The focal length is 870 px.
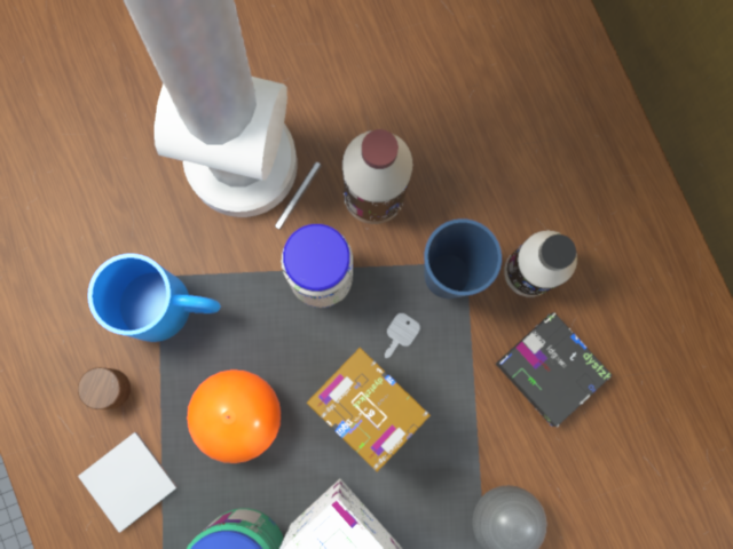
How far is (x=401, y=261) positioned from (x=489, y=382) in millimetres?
146

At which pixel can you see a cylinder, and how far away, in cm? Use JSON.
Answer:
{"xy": [103, 388], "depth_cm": 79.5}

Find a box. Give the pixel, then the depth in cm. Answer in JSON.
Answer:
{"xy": [368, 410], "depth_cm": 71.2}

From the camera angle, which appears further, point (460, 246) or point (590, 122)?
point (590, 122)

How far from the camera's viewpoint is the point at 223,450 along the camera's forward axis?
0.763 meters

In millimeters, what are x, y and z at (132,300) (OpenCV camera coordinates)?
(-227, 25, 844)

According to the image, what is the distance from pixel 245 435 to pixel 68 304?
0.232 m

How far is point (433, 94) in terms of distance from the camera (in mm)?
884

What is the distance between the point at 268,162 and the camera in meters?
0.736

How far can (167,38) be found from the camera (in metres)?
0.517

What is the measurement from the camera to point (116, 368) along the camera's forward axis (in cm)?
83.9

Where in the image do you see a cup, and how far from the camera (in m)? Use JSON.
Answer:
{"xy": [460, 259], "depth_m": 0.855}

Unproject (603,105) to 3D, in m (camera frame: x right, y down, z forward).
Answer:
(0.240, -0.172, 0.886)

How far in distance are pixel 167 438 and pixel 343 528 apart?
0.240 metres

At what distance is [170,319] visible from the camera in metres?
0.780

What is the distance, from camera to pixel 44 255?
853mm

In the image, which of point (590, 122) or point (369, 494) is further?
point (590, 122)

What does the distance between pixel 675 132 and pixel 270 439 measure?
0.656m

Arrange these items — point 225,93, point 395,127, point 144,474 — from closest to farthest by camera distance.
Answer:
point 225,93
point 144,474
point 395,127

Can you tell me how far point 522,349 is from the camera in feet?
2.710

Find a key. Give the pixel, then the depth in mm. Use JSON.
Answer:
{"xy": [401, 332], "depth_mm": 846}
